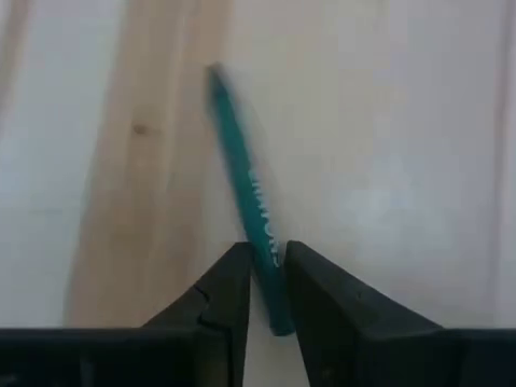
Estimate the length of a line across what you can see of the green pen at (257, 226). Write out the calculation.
True span ~ 9.0 cm
Edge pixels: (214, 64), (287, 334)
Span in pixels = sqrt((287 - 214)**2 + (334 - 64)**2) = 280 px
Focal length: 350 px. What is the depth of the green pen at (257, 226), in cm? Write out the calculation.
Depth = focal length * true span / span in pixels = 350 * 9.0 / 280 = 11.2 cm
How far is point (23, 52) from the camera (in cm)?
12.5
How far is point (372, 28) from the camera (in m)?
0.118
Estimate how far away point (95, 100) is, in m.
0.121
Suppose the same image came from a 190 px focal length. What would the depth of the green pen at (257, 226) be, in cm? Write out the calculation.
Depth = focal length * true span / span in pixels = 190 * 9.0 / 280 = 6.1 cm
